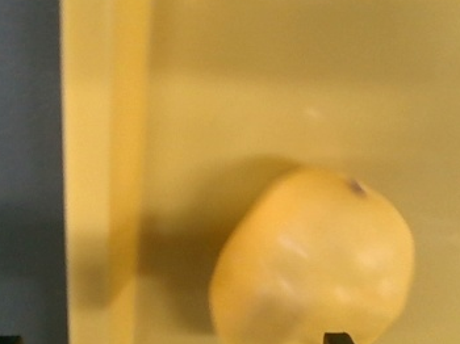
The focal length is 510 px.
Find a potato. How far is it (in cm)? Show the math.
Position in the image: (308, 276)
Edges: (244, 216), (371, 342)
Span in the image = √((371 − 244)² + (342 − 216)²) = 179 px
Actual span ≈ 7.0 cm
Distance = focal length × actual span / span in the image = 510 × 7.0 / 179 = 19.9 cm
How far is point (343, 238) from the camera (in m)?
0.186
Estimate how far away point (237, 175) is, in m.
0.194
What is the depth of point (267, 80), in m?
0.177
